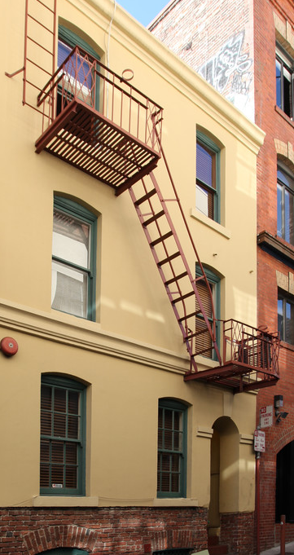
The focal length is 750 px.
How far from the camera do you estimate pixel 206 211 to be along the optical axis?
15887 millimetres

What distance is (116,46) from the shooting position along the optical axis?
1372 centimetres

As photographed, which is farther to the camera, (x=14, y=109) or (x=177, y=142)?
(x=177, y=142)

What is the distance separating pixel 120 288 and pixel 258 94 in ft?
25.9

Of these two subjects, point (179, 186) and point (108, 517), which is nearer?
point (108, 517)

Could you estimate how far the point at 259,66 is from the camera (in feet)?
61.1

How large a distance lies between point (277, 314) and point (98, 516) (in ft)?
25.3

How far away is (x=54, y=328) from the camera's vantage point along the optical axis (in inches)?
444

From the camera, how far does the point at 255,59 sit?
18497 mm

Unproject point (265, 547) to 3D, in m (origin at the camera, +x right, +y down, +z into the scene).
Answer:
(2.45, 5.61, 16.15)

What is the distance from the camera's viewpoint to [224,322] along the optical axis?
14461mm

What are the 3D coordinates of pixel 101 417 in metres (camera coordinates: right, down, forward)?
(-0.73, 2.22, 12.06)

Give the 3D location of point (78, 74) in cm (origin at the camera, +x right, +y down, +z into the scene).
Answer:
(-119, -355, 1296)

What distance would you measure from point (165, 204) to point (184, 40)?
31.4 feet

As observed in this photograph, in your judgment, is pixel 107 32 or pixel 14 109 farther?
pixel 107 32

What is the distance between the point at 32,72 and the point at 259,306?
7893mm

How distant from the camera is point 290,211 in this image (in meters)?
19.6

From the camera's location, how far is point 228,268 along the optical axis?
52.2 ft

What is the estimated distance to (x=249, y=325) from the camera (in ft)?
51.2

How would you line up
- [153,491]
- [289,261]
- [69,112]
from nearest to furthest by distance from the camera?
[69,112] → [153,491] → [289,261]

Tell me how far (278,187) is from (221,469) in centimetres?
722

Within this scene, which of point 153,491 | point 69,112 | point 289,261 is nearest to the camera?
point 69,112

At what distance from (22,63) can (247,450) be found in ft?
29.7
